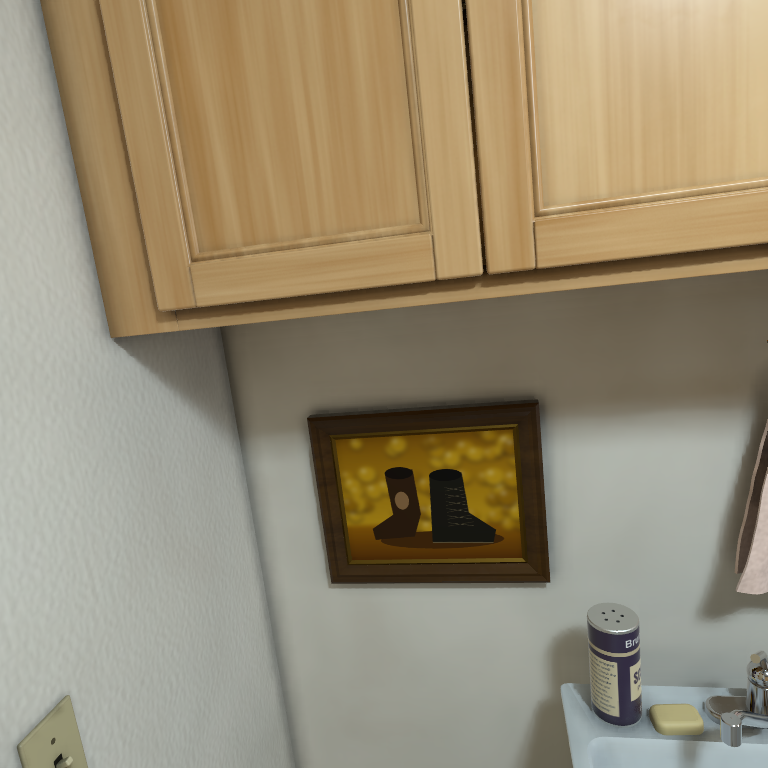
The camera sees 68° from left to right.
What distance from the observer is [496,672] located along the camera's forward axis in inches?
42.50

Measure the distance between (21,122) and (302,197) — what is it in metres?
0.317

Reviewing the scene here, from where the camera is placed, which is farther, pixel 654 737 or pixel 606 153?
pixel 654 737

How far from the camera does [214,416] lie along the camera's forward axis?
989 mm

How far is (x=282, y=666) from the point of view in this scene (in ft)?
3.828

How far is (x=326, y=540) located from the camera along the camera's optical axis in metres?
1.058

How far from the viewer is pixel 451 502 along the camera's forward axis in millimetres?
1005

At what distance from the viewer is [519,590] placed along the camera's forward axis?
40.76 inches

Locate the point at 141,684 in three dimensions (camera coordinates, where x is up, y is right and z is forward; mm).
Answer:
(-398, -321, 746)

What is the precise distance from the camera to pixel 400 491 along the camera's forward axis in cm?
101.8

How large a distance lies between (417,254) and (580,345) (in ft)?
1.388

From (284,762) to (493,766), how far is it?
16.78 inches

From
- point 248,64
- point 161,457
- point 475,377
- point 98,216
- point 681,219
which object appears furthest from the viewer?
point 475,377

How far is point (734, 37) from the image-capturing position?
1.758 feet

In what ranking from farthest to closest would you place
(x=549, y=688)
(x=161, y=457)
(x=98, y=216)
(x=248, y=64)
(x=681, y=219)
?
(x=549, y=688) → (x=161, y=457) → (x=98, y=216) → (x=248, y=64) → (x=681, y=219)

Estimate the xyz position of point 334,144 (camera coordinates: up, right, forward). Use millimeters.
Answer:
(265, -55, 623)

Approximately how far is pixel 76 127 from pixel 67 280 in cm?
18.9

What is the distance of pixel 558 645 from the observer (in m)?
1.044

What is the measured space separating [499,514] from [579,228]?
22.23 inches

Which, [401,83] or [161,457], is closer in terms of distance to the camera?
[401,83]

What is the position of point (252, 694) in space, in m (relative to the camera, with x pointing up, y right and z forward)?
(-0.578, -0.245, 1.049)

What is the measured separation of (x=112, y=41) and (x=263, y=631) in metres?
1.000

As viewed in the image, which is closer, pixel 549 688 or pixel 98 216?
pixel 98 216
